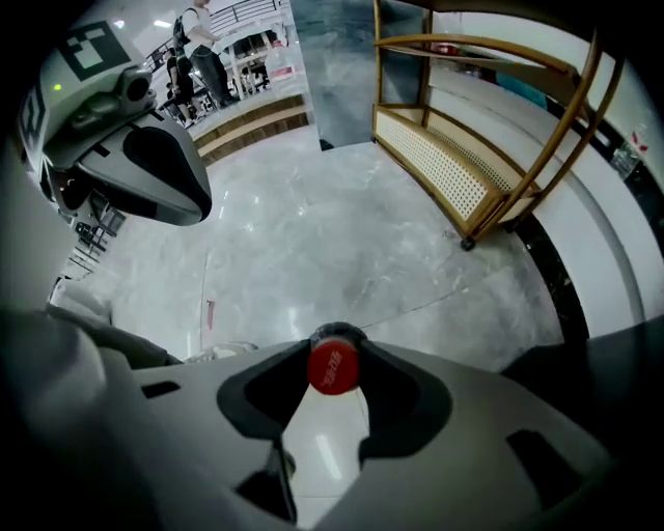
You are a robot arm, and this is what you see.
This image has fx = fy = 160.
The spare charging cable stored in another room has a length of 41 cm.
Find the distance between the red cap at x=335, y=368 and the camera. [millimetres] Tell me briefly. Answer: 82 millimetres.
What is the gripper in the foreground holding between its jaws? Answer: A round red-topped object
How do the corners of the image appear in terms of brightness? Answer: Dark and heavily vignetted
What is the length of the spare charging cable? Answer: The spare charging cable is 41 cm long.
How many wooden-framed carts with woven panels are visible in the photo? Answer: One cart
